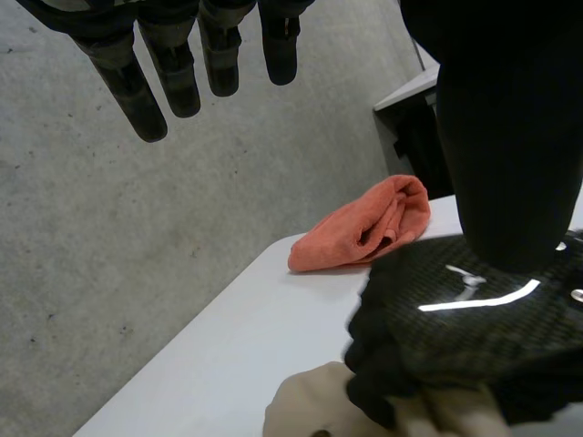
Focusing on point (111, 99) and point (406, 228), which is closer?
point (406, 228)

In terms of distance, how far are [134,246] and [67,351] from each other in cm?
20.3

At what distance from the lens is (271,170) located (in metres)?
1.014

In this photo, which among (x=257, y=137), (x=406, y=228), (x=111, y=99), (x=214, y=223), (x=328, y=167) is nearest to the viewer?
(x=406, y=228)

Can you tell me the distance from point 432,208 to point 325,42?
1.054 m

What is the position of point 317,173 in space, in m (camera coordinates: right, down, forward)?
(0.083, -0.160, 1.190)

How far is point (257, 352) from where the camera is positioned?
1.618ft

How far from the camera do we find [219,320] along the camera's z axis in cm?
66.3

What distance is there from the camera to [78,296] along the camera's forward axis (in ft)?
1.906

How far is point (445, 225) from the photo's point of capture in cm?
57.2

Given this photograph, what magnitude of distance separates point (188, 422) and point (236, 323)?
20.1 centimetres

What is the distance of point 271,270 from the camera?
766 millimetres

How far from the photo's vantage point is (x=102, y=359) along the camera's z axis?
58.9 centimetres

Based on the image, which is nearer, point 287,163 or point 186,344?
point 186,344

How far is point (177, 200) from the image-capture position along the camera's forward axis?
2.496 ft

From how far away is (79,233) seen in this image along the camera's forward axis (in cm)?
60.1

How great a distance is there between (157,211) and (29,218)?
0.218 metres

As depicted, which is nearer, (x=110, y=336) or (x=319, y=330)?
(x=319, y=330)

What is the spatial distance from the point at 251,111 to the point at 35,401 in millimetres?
795

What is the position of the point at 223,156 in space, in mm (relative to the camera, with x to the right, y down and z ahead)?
(-171, -163, 888)

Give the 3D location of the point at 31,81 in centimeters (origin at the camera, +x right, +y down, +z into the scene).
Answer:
(-43.5, -23.4, 59.1)

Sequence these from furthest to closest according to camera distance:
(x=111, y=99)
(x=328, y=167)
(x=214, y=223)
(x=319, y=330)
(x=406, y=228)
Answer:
(x=328, y=167) > (x=214, y=223) > (x=111, y=99) > (x=406, y=228) > (x=319, y=330)

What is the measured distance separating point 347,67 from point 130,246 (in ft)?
4.107
